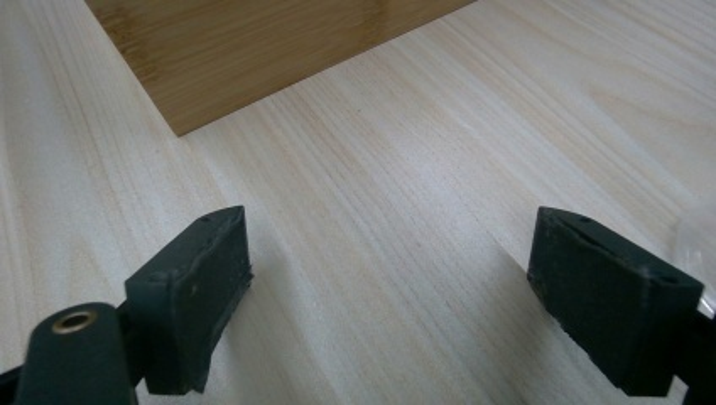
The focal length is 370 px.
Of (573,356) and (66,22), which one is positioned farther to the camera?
(66,22)

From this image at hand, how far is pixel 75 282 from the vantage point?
103mm

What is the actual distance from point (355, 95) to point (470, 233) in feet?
0.217

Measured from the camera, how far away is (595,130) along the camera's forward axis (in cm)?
12.9

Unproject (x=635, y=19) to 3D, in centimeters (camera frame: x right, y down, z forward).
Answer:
(12.2, -8.0, 16.0)

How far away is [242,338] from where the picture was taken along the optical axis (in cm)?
9.6

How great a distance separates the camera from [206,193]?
116 mm

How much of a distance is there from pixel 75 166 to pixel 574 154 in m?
0.168

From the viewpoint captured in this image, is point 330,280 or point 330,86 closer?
point 330,280

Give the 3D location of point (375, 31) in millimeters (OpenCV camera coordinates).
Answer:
(7, -67, 143)

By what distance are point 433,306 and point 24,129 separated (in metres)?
0.152

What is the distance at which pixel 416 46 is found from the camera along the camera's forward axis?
150 millimetres

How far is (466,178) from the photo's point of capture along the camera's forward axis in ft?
0.391

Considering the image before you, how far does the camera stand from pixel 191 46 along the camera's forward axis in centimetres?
10.6

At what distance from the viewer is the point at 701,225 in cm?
10.8

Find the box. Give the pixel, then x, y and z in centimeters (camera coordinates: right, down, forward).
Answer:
(254,51), at (-3.4, -4.9, 11.9)

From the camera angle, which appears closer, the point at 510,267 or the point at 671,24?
the point at 510,267
